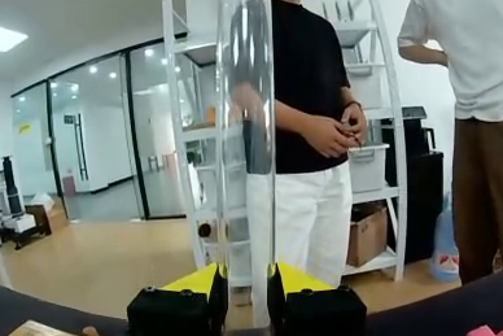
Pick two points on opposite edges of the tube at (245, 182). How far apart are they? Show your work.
True size ~ 2.0 cm
Opposite edges: (218, 182), (274, 182)
Size in the image = 274 - 218 = 56 px
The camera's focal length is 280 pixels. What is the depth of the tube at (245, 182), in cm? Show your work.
Distance = focal length * true size / size in the image = 280 * 2.0 / 56 = 10.0 cm
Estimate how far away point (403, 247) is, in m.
1.36
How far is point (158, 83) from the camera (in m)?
3.15
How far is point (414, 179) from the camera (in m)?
1.44
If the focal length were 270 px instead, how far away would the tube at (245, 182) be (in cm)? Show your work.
Distance = focal length * true size / size in the image = 270 * 2.0 / 56 = 9.6 cm
